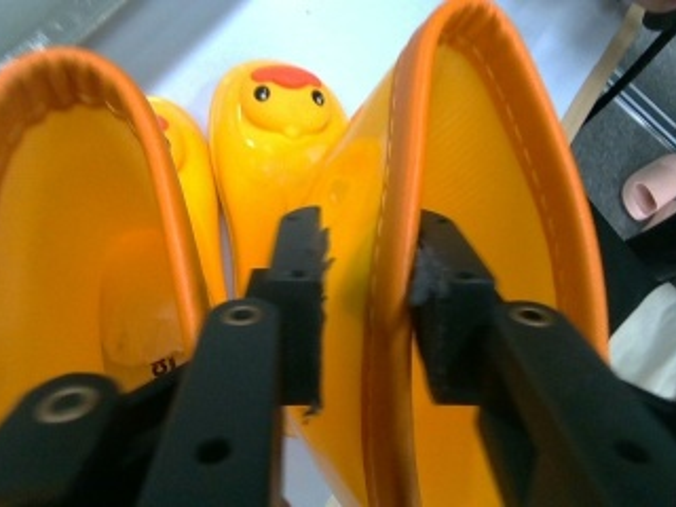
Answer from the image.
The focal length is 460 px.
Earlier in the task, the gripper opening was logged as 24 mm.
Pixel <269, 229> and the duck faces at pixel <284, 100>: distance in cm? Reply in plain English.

Best guess: 6.6 centimeters.

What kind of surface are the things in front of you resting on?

A pale, whitish surface

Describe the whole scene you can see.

Two glossy yellow boot-like items with orange rims stand on a pale surface, and the one on the right has a duck face with black eyes and a red patch on top. The black jaws of my gripper straddle the rim of the right-hand one. At the right edge there is a grey floor with a pink shoe-like object on it.

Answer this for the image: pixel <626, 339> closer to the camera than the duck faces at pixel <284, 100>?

Nope.

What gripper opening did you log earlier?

The gripper opening I logged earlier was 24 mm.

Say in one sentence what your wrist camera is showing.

My black gripper jaws are on either side of the edge of an orange-yellow, boot-like item with a duck face on its front, and a similar item is next to it.

